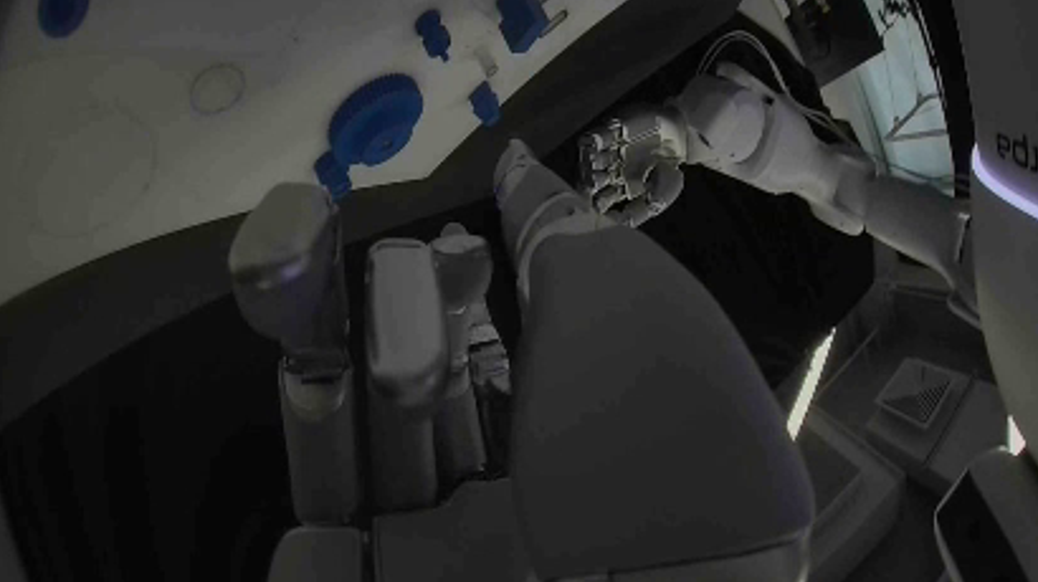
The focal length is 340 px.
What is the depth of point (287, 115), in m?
0.130
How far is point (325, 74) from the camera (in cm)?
13.0
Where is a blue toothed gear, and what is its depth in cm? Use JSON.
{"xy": [375, 122], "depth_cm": 17.1}
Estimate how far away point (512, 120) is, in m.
0.367
